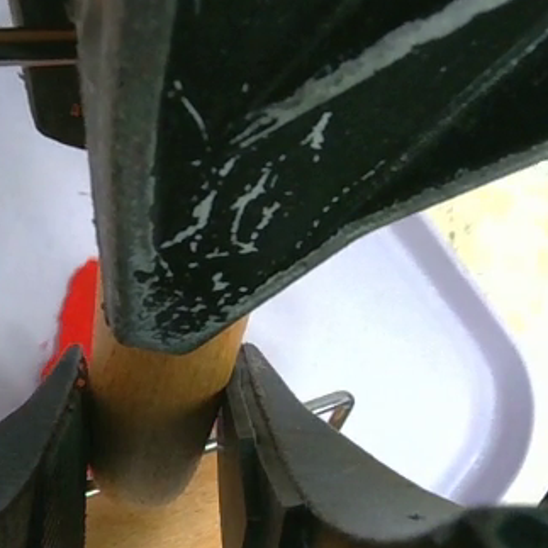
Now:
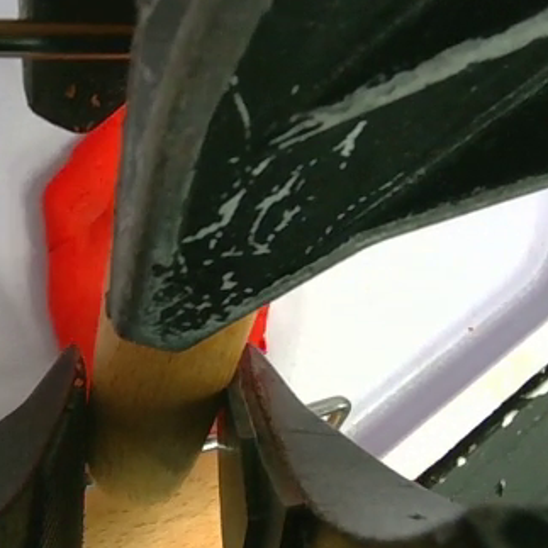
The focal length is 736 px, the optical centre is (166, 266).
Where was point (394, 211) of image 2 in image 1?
on the gripper
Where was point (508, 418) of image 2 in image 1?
out of view
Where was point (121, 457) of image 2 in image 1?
moved
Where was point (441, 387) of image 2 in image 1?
out of view
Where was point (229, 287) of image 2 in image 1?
on the gripper
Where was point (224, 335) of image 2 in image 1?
moved
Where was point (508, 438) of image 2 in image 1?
out of view
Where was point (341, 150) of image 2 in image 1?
on the gripper
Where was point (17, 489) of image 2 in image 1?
on the gripper
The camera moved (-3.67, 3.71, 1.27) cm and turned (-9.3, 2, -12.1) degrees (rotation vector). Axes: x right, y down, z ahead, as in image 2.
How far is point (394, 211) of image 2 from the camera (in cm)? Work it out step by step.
Match in image 1: it moves with the camera, so can't triangulate
Depth by eye ≈ 7.6 cm
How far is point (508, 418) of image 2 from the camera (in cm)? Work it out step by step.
Match in image 1: out of view, so can't triangulate
Depth by eye ≈ 25.8 cm
